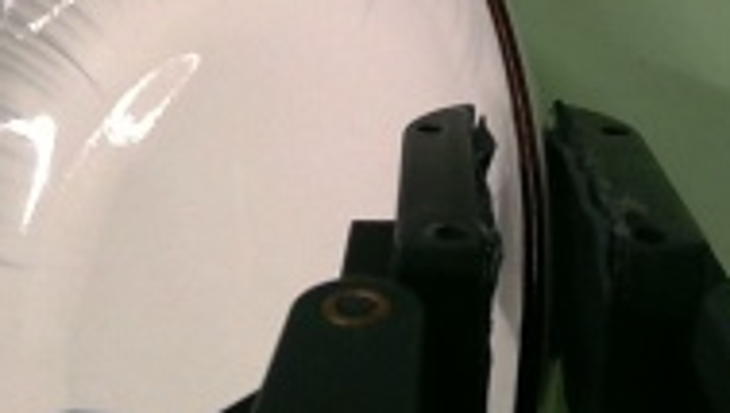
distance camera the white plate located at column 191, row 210 About 17.9 cm.
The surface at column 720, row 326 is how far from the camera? Depth: 6.5 cm.
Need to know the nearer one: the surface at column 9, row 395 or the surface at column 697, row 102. That's the surface at column 697, row 102.
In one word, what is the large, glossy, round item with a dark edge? Plate
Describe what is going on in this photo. Two black gripper fingers sit on either side of the dark rim of a shiny, pale round object. The surface behind it is green, and bright reflections show at the upper left.
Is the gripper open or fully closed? Slightly open
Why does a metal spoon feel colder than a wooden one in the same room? Metal conducts heat away from your hand faster than wood does.
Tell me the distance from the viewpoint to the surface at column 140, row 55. The camera is 19.0 cm from the surface at column 140, row 55.
